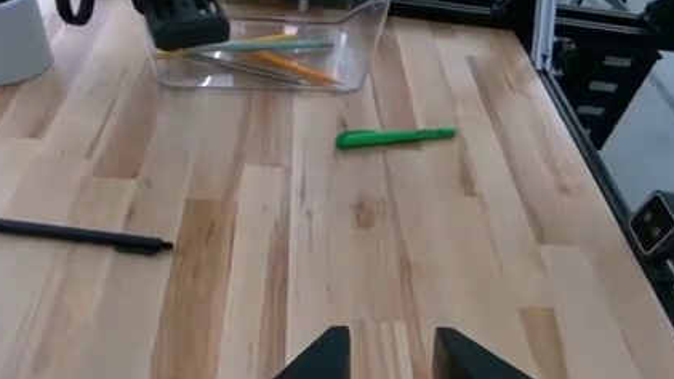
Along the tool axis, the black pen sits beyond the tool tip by 280 mm.
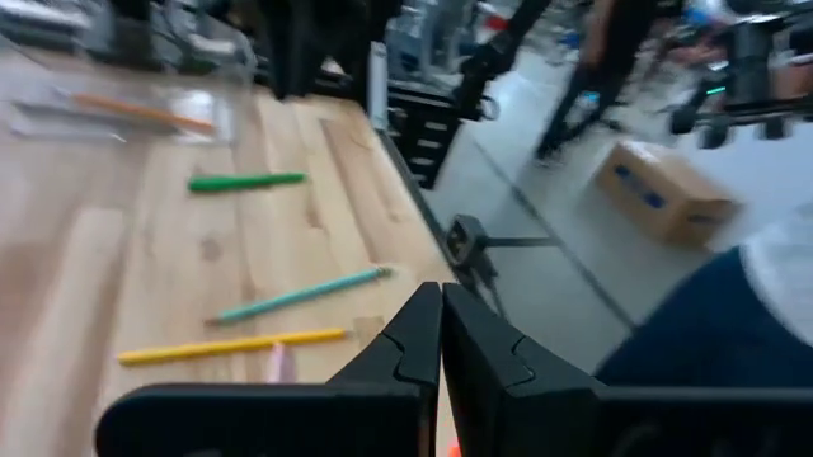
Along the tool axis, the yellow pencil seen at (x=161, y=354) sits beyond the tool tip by 151 mm.
